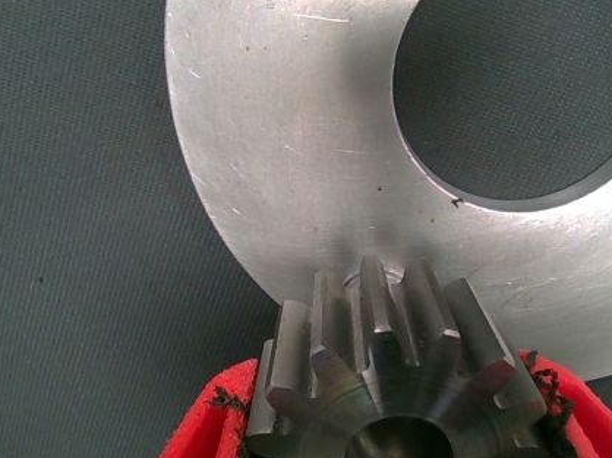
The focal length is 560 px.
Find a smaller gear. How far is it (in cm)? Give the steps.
Position in the image: (390, 435)
Opposite edges: (252, 402), (534, 422)
Size in pixels = sqrt((534 - 252)**2 + (422 - 402)**2) = 283 px
Actual size ~ 3.9 cm
Depth = focal length * actual size / size in pixels = 560 * 3.9 / 283 = 7.7 cm
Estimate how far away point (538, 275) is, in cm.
11.7
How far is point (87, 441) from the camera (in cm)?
14.8
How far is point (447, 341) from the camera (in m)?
0.072
